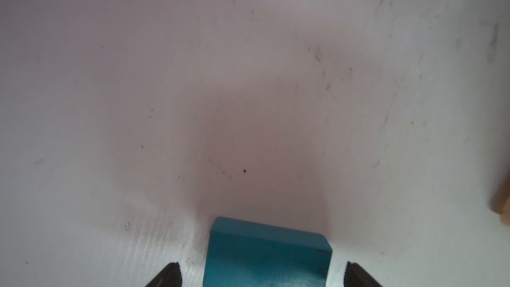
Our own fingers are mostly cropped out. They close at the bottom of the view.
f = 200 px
1. sideways offset the blue block at pixel (262,261) vs gripper
In centimetres, please.
0.1 cm right
2. Please report the distance between the lens and the blue block at pixel (262,261). In centimetres, please.
9.6 cm
